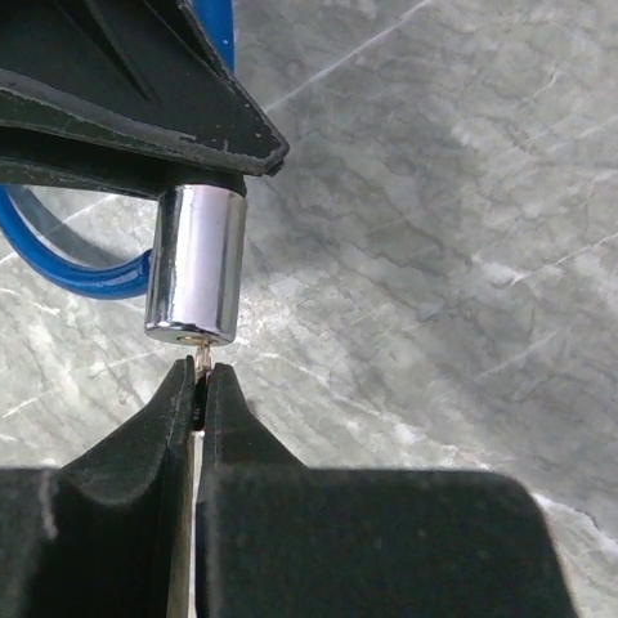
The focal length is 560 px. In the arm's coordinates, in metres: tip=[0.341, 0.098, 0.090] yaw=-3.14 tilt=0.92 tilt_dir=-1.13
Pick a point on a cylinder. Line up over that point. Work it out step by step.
Cylinder: at (191, 312)
Spot straight below the gripper: (315, 342)
Error right in the picture ≈ 0.001 m
Error up in the picture ≈ 0.018 m
Picture right, in the arm's axes = (cos(yaw), sin(yaw)) = (cos(-3.14), sin(-3.14)) = (-1.000, -0.002)
Picture up, in the arm's axes = (-sin(yaw), cos(yaw)) = (0.002, -1.000)
Move = error right * picture right + error up * picture up = 0.001 * (-1.000, -0.002) + 0.018 * (0.002, -1.000) = (-0.001, -0.018) m
Goal = tip + move = (0.341, 0.098) + (-0.001, -0.018) = (0.340, 0.080) m
Distance to move = sqrt((-0.001)^2 + (-0.018)^2) = 0.018 m
Already lined up (within 0.02 m)? 0.018 < 0.02, so yes
